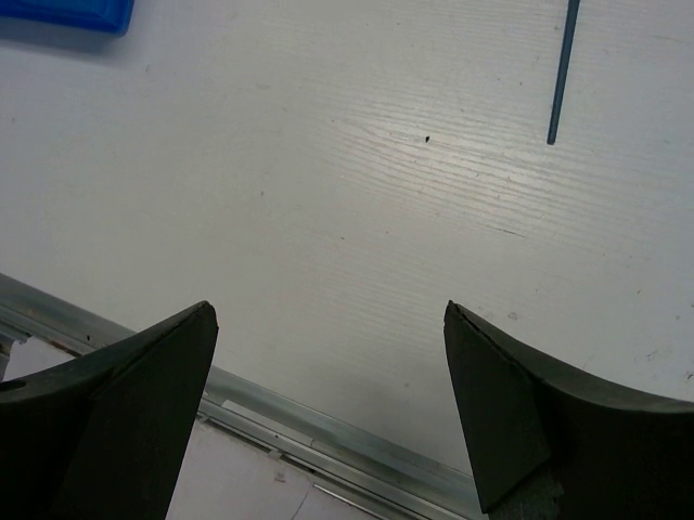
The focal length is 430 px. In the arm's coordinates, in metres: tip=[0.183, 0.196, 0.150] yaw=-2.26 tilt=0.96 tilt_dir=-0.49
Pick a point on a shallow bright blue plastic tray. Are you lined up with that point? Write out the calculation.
Shallow bright blue plastic tray: at (98, 15)
Going straight down, the gripper lands at: (395, 300)
Gap right in the picture ≈ -0.222 m
Gap up in the picture ≈ 0.212 m
Picture right, in the arm's axes = (cos(yaw), sin(yaw)) = (cos(-2.26), sin(-2.26)) = (-0.636, -0.772)
Picture up, in the arm's axes = (-sin(yaw), cos(yaw)) = (0.772, -0.636)
Move = gap right * picture right + gap up * picture up = -0.222 * (-0.636, -0.772) + 0.212 * (0.772, -0.636) = (0.305, 0.037) m
Target = tip + move = (0.183, 0.196) + (0.305, 0.037) = (0.488, 0.233) m
Length of the move = sqrt(0.305^2 + 0.037^2) = 0.307 m
Lined up (within 0.02 m)? 0.307 >= 0.02, so no
